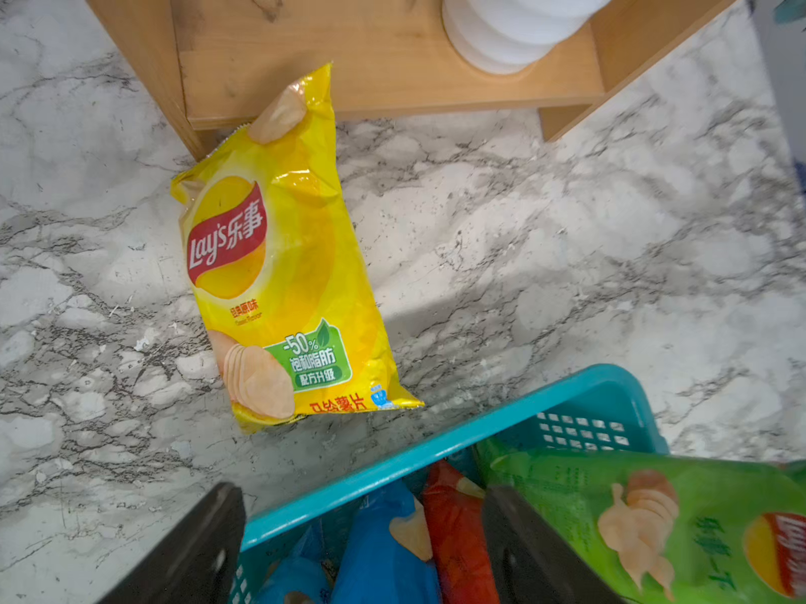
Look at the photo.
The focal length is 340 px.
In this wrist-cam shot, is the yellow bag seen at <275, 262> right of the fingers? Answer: No
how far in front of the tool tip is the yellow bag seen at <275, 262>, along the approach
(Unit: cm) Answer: 12.6cm
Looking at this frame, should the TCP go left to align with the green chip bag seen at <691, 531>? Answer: No
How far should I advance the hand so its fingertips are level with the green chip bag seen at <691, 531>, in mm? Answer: 52mm
